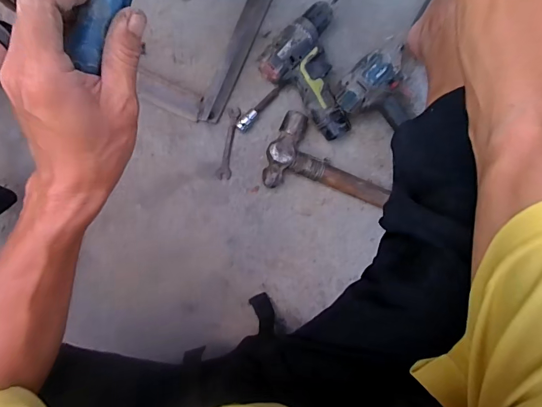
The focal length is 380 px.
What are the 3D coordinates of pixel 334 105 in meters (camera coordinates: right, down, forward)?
(0.098, -0.150, 0.582)

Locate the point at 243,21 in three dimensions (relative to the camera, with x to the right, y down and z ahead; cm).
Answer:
(-4.2, -27.9, 57.9)

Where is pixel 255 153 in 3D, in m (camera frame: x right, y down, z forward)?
(-0.025, -0.082, 0.623)

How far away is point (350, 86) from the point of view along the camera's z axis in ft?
1.782

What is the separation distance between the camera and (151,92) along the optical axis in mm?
583

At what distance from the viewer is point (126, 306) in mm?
614

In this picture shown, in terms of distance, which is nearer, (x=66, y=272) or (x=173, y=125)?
(x=66, y=272)

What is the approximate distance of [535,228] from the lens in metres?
0.203

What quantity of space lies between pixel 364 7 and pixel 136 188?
47.2 cm

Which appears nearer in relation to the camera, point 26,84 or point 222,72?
point 26,84

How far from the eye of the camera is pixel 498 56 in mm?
234

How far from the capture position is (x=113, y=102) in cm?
25.7

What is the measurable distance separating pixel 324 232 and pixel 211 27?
1.247ft

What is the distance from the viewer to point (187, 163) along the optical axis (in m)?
0.616

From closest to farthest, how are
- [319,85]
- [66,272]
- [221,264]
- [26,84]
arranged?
1. [26,84]
2. [66,272]
3. [319,85]
4. [221,264]

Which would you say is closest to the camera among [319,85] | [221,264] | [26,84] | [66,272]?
[26,84]

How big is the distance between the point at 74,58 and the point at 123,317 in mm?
476

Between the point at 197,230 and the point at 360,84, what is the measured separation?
1.119 feet

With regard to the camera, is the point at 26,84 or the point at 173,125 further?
the point at 173,125

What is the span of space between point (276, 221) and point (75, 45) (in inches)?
16.83

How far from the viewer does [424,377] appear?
11.56 inches

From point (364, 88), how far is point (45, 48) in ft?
1.393

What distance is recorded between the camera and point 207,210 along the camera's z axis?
62.3 cm
